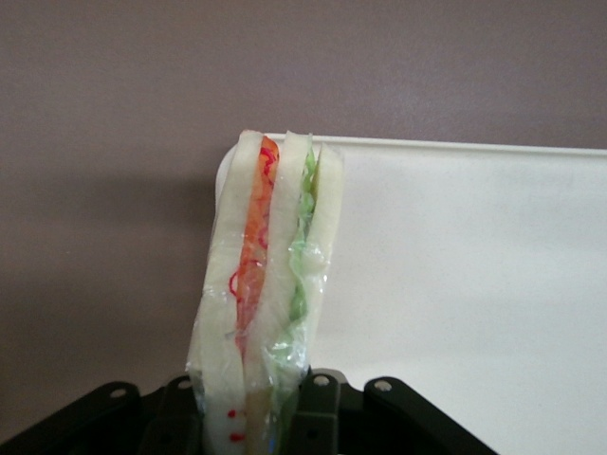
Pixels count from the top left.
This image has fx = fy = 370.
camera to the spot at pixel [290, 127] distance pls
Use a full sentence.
The spot at pixel [290, 127] lies at roughly 9.5 inches from the camera.
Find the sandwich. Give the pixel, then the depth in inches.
[265, 284], 5.0 inches
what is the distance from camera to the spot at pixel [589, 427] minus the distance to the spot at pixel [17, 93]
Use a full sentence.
Measured from the camera, the spot at pixel [589, 427] sits behind the spot at pixel [17, 93] by 1.9 inches.
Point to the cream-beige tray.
[474, 284]
